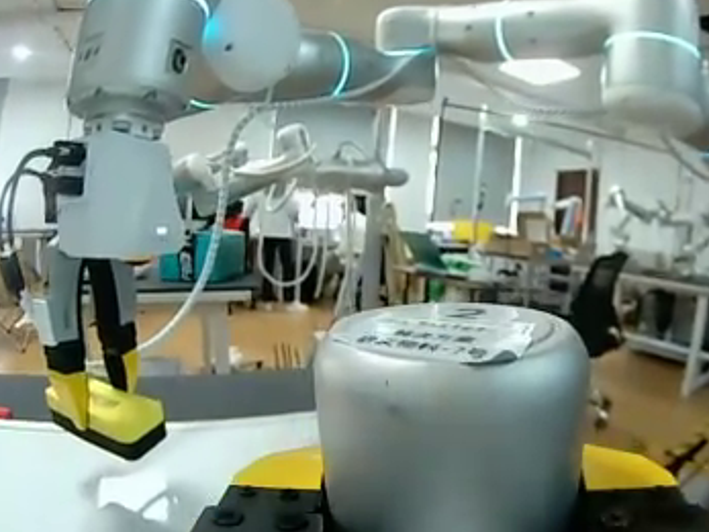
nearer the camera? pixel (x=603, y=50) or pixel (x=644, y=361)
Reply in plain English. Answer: The closer one is pixel (x=603, y=50).
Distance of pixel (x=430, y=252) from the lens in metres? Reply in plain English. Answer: Approximately 2.51m.
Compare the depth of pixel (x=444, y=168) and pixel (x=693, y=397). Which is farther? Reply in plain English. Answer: That would be pixel (x=444, y=168).
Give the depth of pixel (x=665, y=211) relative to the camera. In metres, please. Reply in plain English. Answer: Estimated at 2.88m.
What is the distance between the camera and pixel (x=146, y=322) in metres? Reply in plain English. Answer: The depth is 3.31m.
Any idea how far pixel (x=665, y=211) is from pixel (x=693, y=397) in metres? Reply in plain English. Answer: Close to 1.65m.
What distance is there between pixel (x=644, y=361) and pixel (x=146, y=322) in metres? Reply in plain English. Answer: ~4.09m
